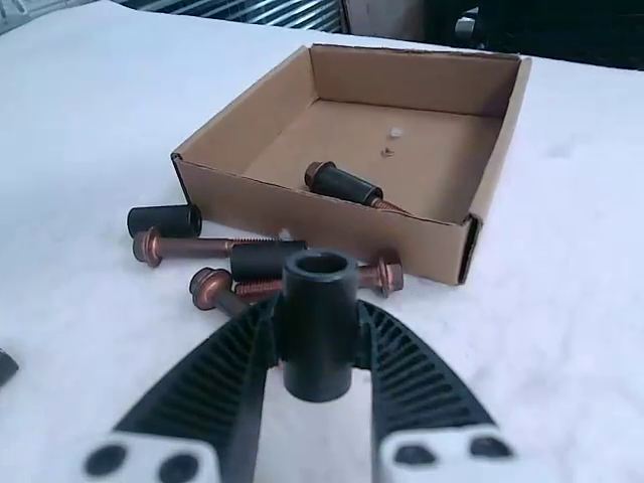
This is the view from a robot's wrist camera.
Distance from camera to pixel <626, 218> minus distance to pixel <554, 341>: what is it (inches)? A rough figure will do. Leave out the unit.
2
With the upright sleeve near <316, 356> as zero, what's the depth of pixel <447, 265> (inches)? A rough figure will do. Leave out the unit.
3
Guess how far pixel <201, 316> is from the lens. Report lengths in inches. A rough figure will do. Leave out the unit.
8
